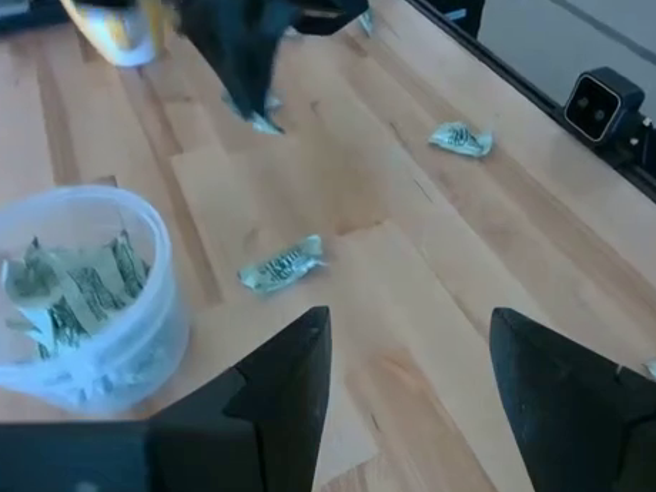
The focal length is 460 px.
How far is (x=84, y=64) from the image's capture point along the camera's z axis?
48.5cm

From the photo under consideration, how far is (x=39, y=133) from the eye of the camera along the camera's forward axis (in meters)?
0.420

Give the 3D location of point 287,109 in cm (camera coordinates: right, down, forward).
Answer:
(-3.6, -12.5, 42.6)

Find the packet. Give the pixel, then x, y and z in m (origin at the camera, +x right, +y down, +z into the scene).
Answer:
(264, 121), at (-0.043, -0.086, 0.324)

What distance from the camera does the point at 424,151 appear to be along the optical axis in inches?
14.97

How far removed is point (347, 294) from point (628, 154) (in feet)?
0.854

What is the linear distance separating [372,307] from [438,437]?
0.285ft

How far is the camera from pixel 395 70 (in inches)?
17.94

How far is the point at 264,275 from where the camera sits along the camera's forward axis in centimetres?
30.6

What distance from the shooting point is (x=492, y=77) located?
441mm

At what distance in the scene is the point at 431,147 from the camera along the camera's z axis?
1.254ft

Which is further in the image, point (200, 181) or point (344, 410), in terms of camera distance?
point (200, 181)

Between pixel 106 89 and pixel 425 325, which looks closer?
pixel 425 325

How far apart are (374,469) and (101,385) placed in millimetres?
139

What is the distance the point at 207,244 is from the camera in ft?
1.094

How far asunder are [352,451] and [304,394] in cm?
18.3

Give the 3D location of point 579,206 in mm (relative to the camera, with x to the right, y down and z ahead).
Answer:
(191, -30, 333)

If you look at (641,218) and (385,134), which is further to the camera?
(385,134)
